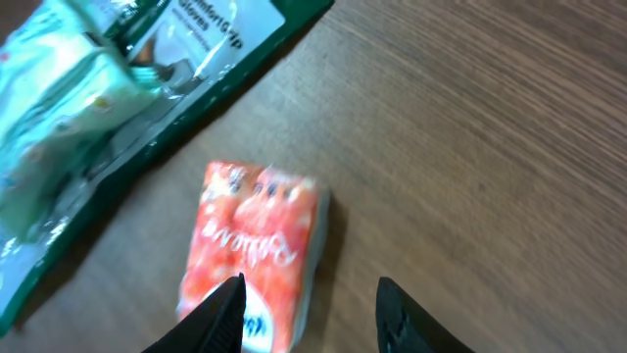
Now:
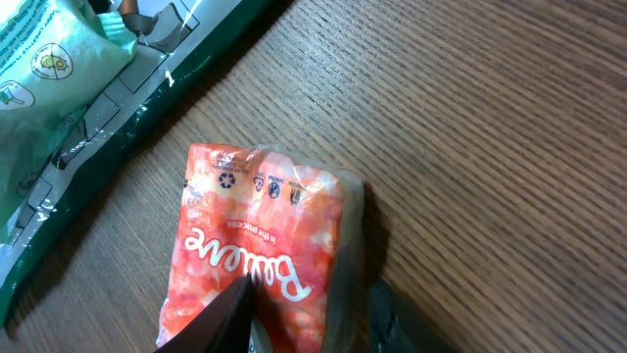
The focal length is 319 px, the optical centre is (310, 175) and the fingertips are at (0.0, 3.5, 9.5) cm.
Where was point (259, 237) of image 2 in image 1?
[258, 224]
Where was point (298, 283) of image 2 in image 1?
[286, 253]
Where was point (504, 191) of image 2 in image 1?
[414, 196]
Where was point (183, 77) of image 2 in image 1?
[194, 114]
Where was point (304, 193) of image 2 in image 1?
[293, 192]
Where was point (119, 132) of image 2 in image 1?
[138, 153]
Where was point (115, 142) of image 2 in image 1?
[134, 161]
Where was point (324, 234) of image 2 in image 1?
[306, 219]
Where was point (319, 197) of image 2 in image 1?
[303, 194]
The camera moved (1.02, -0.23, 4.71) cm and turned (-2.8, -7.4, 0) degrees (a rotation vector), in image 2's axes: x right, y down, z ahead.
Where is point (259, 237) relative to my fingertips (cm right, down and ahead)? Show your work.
Match in image 1: (258, 224)
Lens distortion: small
Without the rotation = (258, 224) rotated by (2.8, 7.4, 0) degrees = (300, 208)
Parallax in x = 300 - 259 = 41 px
Pixels from centre = 300 - 310 = -10 px
Depth = (focal length · move right - pixels from centre · move ahead) / parallax = (319 · 1.02 - (-10) · 4.71) / 41 = (325.38 - (-47.1)) / 41 = 372.48 / 41 = 9.1 cm
Right of the camera = (x - centre x) · depth / focal length = (259 - 310) · 9.1 / 319 = -1.5 cm
Down from the camera = (y - centre y) · depth / focal length = (237 - 175) · 9.1 / 319 = 1.8 cm
Offset = (right, down, depth) - fingertips = (-1.5, 1.8, 9.1) - (0.0, 3.5, 9.5) = (-1.5, -1.7, -0.4) cm
Would the fingertips close on that exact spot? maybe
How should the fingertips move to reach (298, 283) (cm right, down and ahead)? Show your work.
Match in image 1: (286, 253)
Lens distortion: small
Without the rotation = (286, 253) rotated by (2.8, 7.4, 0) degrees = (327, 237)
Parallax in y = 237 - 283 = -46 px
Pixels from centre = 237 - 175 = 62 px
Depth = (focal length · move down - pixels from centre · move ahead) / parallax = (319 · (-0.23) - 62 · 4.71) / (-46) = (-73.37 - 292.02) / (-46) = -365.39 / (-46) = 7.9 cm
Right of the camera = (x - centre x) · depth / focal length = (298 - 310) · 7.9 / 319 = -0.3 cm
Down from the camera = (y - centre y) · depth / focal length = (283 - 175) · 7.9 / 319 = 2.7 cm
Offset = (right, down, depth) - fingertips = (-0.3, 2.7, 7.9) - (0.0, 3.5, 9.5) = (-0.3, -0.8, -1.6) cm
Would the fingertips close on that exact spot? maybe
